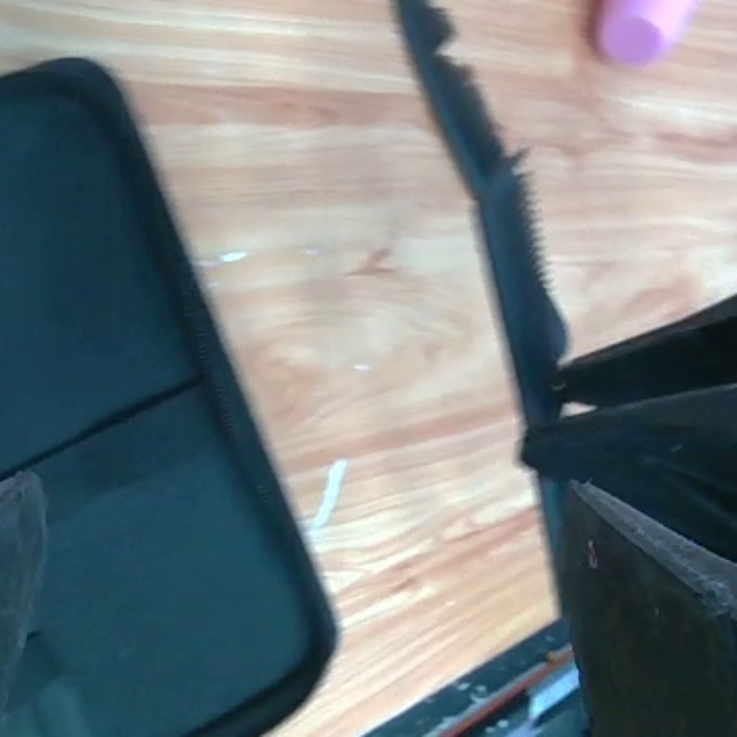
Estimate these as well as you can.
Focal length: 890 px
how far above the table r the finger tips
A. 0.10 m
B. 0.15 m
B.
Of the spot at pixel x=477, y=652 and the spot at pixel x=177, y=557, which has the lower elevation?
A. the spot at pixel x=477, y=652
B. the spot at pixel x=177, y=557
A.
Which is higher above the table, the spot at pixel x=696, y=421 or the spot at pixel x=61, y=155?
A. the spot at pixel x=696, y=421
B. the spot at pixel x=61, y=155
A.
